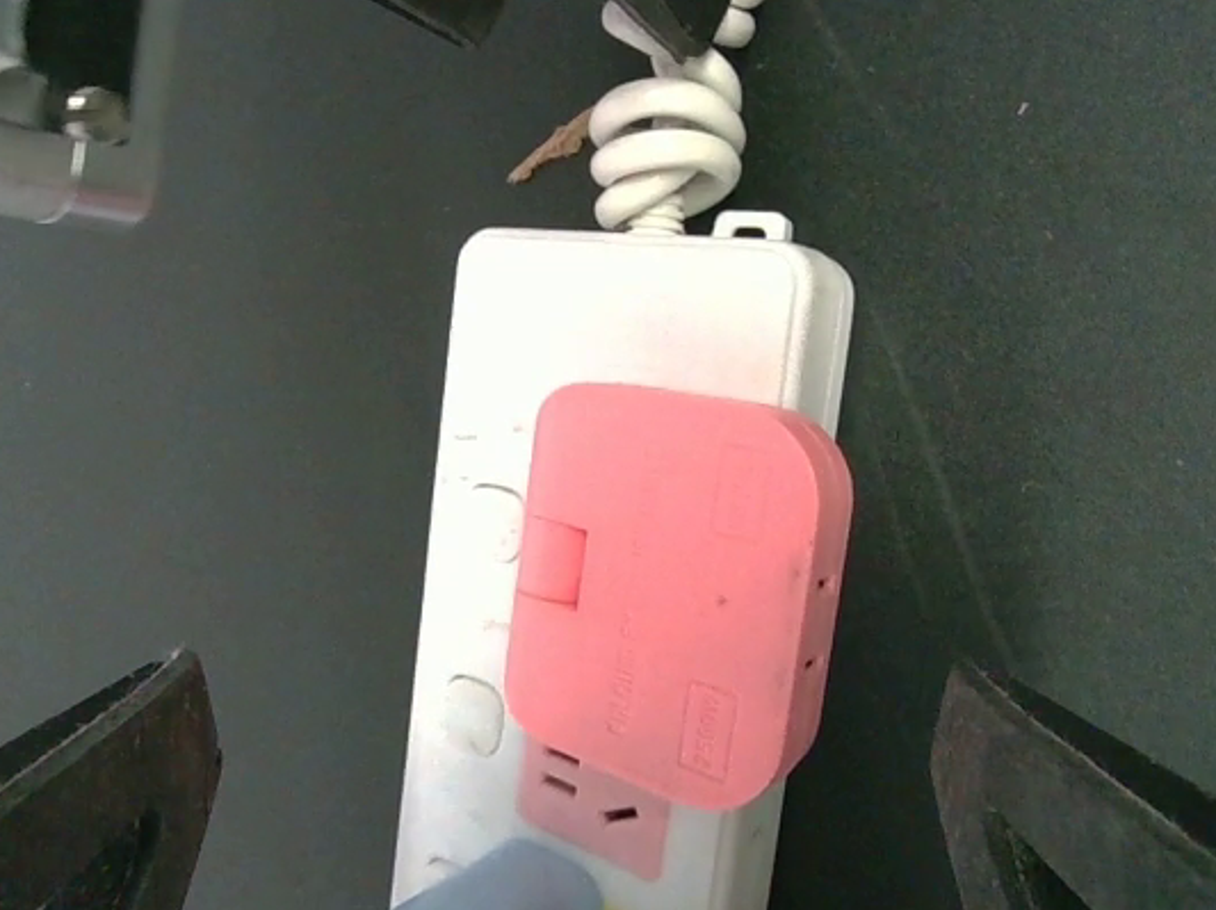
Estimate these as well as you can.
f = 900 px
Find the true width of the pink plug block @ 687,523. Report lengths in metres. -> 0.054 metres
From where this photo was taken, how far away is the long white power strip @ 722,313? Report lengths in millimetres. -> 157 millimetres
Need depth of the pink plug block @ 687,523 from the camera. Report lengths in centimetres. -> 14.1 centimetres
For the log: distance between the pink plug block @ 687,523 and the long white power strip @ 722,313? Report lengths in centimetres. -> 3.9 centimetres
